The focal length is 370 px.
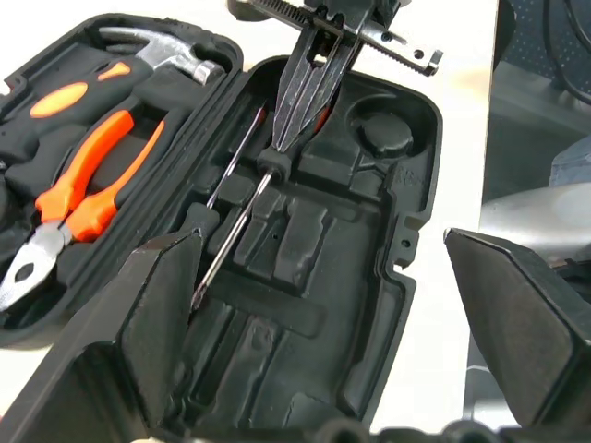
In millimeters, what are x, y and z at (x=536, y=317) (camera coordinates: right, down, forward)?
(44, 18, 67)

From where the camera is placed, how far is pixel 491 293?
8.1 centimetres

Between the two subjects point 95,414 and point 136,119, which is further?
point 136,119

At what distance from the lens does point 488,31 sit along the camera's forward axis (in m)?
0.365

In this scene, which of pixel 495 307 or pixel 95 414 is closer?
pixel 95 414

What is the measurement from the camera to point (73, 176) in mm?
212

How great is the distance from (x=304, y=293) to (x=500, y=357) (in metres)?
0.133

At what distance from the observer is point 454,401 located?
0.660ft

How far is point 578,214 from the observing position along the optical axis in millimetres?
380

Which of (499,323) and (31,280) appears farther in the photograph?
(31,280)

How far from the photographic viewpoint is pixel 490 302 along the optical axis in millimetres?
81

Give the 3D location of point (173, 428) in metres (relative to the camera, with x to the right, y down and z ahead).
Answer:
(-0.056, 0.092, 0.161)

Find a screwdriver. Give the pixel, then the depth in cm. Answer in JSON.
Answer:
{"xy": [272, 163], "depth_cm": 22.1}

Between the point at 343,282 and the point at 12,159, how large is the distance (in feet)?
0.710

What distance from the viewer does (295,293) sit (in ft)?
0.658

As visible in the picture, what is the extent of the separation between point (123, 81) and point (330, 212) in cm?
17.5

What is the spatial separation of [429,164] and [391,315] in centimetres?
10.4

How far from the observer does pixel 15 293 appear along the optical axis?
18.0 cm
